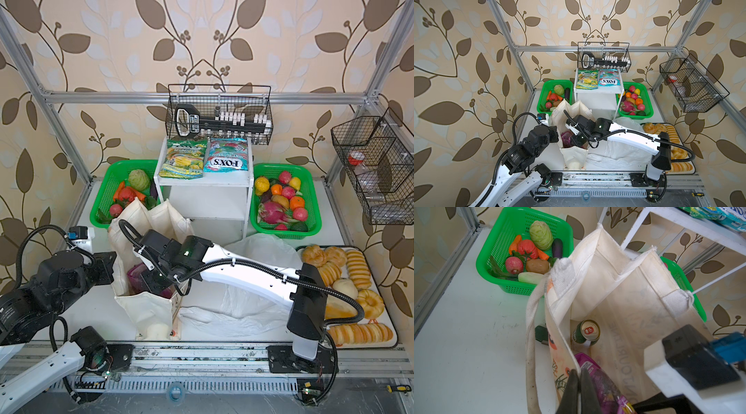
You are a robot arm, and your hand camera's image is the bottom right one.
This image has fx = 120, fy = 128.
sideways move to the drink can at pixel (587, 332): right: 2.3 centimetres
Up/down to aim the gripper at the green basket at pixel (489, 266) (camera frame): up
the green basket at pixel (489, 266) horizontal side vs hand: left
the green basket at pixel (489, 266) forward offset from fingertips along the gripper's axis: 28.5 centimetres
